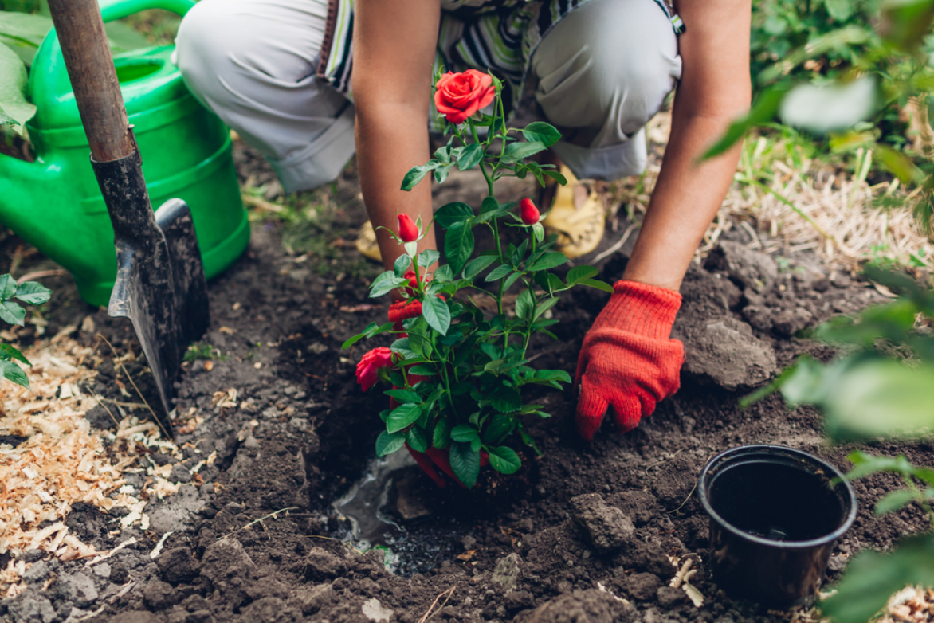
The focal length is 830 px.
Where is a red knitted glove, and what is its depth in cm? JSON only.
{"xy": [629, 358], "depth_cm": 74.1}
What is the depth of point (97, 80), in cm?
77.6
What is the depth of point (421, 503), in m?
0.803
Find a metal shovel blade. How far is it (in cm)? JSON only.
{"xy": [153, 275], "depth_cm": 86.0}
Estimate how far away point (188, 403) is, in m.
0.867
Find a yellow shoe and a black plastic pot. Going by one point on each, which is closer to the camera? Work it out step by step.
Yellow shoe: at (575, 217), depth: about 107.3 cm
Black plastic pot: at (772, 522), depth: about 67.3 cm
Comparison: 67.3 < 107.3
Answer: black plastic pot
